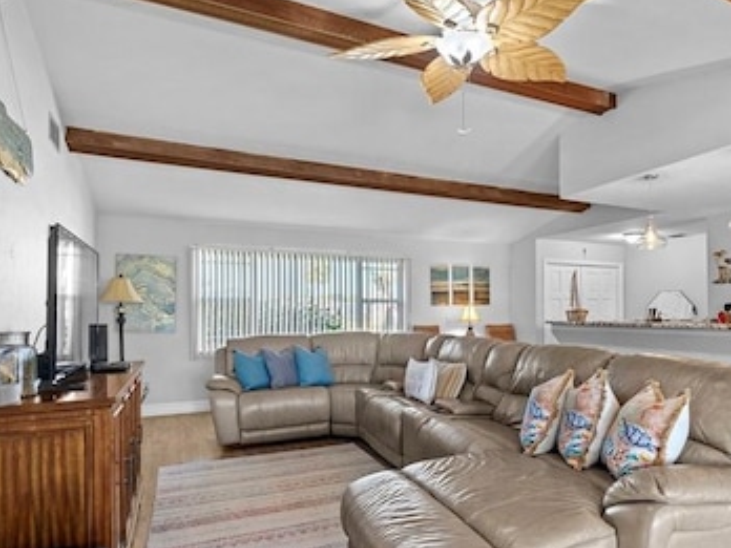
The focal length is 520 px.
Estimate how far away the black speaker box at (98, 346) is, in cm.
348.2
